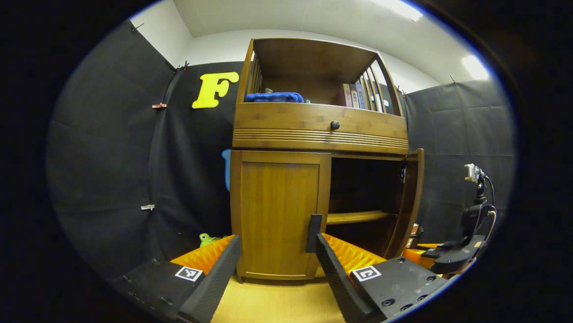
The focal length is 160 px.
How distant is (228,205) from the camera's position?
0.840 m

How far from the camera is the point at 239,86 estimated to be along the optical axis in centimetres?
47.0

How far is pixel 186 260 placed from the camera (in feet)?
0.249

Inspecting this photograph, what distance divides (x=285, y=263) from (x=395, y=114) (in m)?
0.707

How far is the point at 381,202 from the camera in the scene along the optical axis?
0.528 meters

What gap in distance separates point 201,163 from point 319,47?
94.6cm

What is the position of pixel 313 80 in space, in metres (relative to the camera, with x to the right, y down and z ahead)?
(0.179, -0.574, 0.854)

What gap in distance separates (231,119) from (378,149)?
2.590 ft

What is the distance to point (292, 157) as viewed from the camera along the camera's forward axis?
0.424 metres

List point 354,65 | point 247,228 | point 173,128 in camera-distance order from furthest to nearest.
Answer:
point 173,128
point 354,65
point 247,228

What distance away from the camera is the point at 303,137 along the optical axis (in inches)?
16.86

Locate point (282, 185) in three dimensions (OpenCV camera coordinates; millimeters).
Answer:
(-12, 74, 426)

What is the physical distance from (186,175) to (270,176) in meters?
0.673

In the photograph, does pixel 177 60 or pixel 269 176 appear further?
pixel 177 60

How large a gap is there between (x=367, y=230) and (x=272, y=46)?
3.479 feet

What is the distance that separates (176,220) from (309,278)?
875 millimetres

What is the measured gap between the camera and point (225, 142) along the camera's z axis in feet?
2.788

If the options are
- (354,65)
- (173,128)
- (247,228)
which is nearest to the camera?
(247,228)

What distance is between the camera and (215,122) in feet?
2.787

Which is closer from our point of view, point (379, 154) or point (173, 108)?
point (379, 154)

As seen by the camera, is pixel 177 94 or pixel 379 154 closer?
pixel 379 154

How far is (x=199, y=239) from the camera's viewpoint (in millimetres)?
818

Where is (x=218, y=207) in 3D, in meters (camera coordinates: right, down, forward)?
(-0.403, 0.313, 0.834)
